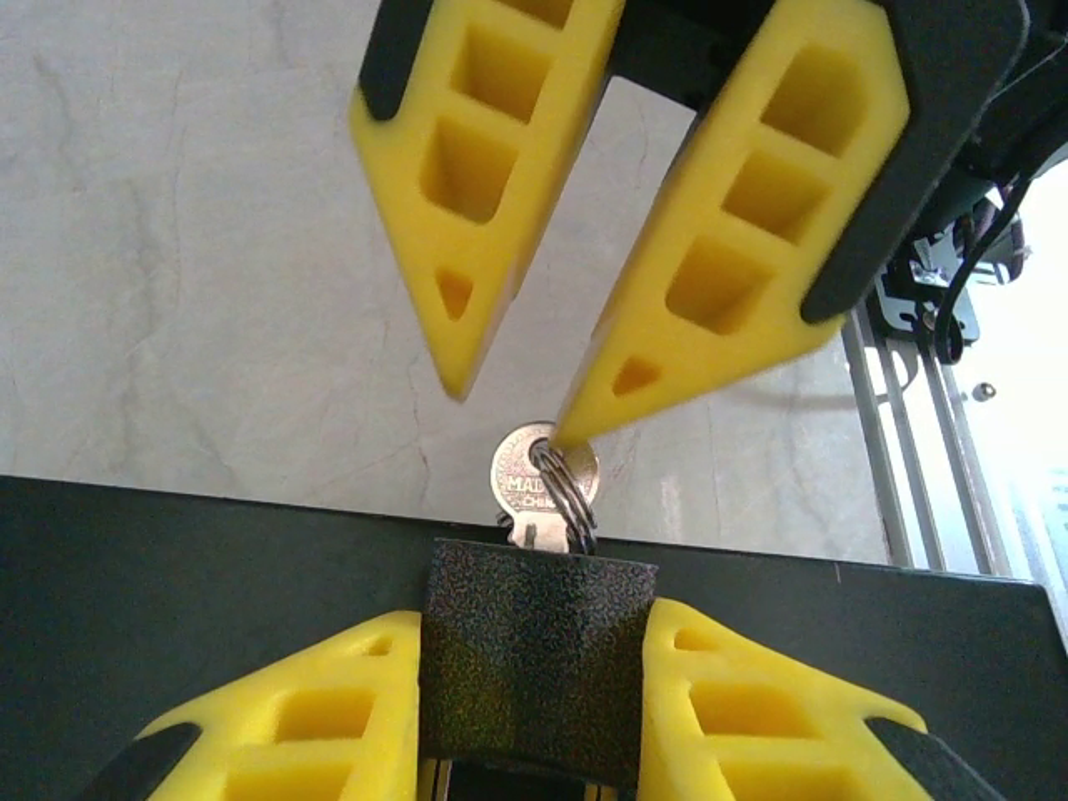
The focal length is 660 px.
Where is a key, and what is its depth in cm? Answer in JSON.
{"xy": [539, 521], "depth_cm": 9.7}
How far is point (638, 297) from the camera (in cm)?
8.1
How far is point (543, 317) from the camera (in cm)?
34.5
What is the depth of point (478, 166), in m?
0.085
